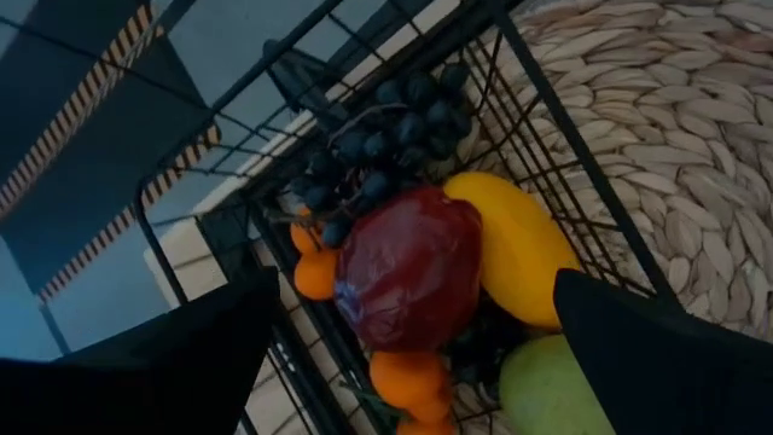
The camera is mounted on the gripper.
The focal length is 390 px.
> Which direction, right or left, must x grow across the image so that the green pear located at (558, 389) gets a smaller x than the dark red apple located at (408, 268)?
left
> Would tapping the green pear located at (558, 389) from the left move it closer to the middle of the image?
no
